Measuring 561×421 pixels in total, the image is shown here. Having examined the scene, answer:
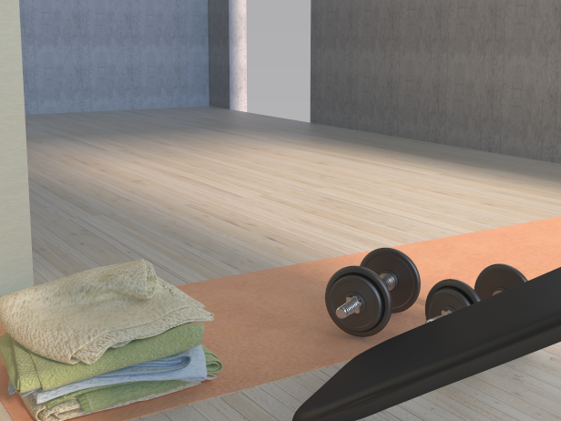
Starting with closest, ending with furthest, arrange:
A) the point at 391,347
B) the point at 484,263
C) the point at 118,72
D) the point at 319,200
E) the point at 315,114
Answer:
1. the point at 391,347
2. the point at 484,263
3. the point at 319,200
4. the point at 315,114
5. the point at 118,72

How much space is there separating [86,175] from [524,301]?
3324 millimetres

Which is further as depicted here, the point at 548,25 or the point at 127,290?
the point at 548,25

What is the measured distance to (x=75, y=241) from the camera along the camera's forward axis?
2917 mm

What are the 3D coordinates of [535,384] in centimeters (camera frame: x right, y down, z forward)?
(54, 37, 171)

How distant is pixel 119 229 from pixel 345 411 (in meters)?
1.99

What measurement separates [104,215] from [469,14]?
291 cm

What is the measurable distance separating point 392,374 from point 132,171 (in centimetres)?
331

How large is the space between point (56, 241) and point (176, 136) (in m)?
3.04

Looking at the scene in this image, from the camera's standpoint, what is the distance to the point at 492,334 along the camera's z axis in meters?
1.15

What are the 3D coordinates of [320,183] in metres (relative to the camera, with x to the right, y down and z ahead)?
(0.20, -0.13, 4.01)

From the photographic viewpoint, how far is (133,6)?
25.5 ft

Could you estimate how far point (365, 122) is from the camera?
6.16 metres

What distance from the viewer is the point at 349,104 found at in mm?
6305

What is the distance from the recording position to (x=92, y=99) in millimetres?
7727

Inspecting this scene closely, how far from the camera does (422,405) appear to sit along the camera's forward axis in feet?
5.31

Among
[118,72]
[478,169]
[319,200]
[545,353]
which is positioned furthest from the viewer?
[118,72]

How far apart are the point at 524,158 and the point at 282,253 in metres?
2.61

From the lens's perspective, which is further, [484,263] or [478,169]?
[478,169]

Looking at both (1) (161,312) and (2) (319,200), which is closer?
(1) (161,312)

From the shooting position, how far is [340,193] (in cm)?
376

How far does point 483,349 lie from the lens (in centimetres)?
113

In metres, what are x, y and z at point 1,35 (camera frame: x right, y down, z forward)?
(-0.75, -0.47, 2.18)
